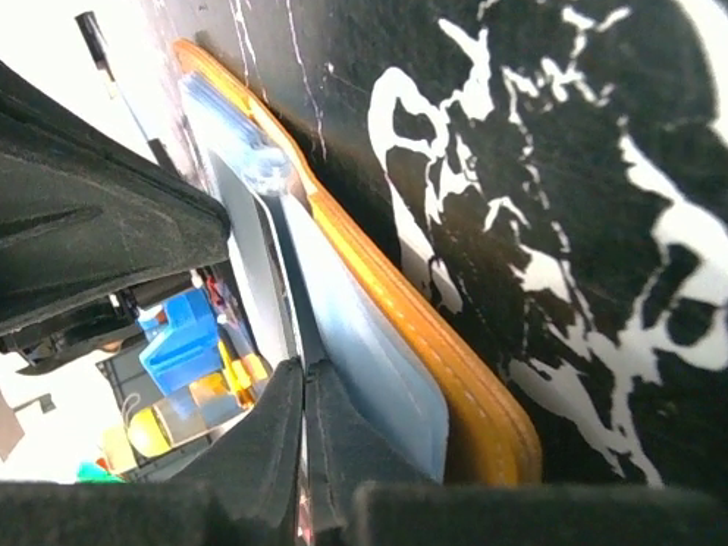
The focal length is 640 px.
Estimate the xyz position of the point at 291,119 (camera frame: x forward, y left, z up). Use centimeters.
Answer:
(12.4, 1.4, 3.0)

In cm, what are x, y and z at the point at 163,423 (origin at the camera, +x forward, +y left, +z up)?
(85.8, 27.9, -20.9)

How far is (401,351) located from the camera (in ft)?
0.30

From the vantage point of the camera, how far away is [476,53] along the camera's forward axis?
6.0 cm

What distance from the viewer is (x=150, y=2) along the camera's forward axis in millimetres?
213

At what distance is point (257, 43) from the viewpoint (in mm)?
121

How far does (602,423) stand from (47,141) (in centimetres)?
13.6

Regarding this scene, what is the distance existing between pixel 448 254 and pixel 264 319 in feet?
0.32

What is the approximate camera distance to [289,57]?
10.7 cm

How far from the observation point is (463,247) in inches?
3.17

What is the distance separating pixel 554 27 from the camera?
0.05m

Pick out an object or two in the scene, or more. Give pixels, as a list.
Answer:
- raised pale leaf [254, 247]

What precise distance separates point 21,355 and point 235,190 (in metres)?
0.32

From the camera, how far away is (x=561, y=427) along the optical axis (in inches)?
3.07

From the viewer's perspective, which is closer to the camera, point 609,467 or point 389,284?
point 609,467

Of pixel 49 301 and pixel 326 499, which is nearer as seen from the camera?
pixel 326 499

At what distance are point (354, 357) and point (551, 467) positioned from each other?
0.04m

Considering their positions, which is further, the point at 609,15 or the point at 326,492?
the point at 326,492
